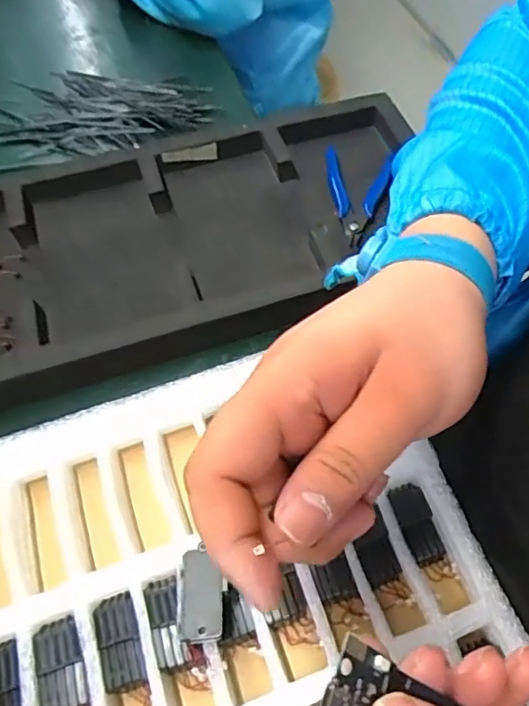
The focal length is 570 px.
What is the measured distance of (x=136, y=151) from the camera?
538 mm

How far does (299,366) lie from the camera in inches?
7.16

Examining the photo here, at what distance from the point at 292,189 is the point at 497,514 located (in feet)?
1.200

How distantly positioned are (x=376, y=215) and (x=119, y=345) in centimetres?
24.2

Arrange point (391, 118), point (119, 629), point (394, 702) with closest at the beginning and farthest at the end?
point (394, 702)
point (119, 629)
point (391, 118)

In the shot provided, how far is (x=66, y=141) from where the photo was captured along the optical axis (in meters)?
0.609

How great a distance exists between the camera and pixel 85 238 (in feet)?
1.677

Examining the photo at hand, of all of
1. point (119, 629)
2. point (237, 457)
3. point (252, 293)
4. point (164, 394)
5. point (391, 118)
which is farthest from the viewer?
point (391, 118)

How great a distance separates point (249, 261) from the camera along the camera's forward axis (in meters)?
0.462

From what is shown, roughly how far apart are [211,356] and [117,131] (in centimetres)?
28.0

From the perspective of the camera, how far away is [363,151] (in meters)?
0.555

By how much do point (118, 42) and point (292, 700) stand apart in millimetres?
682

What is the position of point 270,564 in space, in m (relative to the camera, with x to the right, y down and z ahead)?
(0.003, 0.065, 0.171)

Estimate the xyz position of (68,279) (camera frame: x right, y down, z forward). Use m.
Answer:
(-0.149, -0.056, 0.483)

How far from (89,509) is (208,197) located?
0.302m

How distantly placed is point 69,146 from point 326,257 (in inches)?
12.12

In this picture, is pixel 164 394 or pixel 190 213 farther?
pixel 190 213

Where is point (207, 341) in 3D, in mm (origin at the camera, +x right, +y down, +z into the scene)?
(-39, -7, 442)

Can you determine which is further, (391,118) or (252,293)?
(391,118)

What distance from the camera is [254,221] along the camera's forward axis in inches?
19.82

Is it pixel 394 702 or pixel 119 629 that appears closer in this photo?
pixel 394 702

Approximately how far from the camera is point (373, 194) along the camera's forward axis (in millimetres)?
505

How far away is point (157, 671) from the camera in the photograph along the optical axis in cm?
25.3
